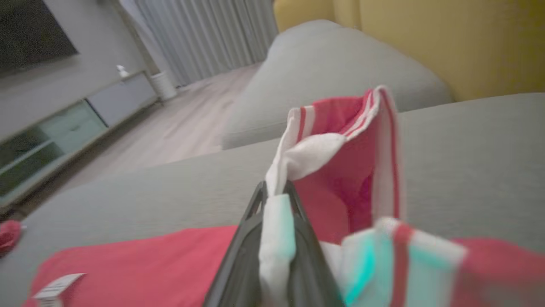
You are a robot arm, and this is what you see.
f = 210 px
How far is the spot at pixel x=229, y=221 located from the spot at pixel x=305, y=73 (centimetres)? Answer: 54.8cm
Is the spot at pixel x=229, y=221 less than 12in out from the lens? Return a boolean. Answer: true
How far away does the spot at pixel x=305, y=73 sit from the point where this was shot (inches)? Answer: 24.5in
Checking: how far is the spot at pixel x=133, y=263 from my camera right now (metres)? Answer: 0.194m
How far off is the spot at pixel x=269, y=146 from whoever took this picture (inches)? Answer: 13.1in
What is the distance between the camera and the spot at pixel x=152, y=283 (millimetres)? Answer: 171mm
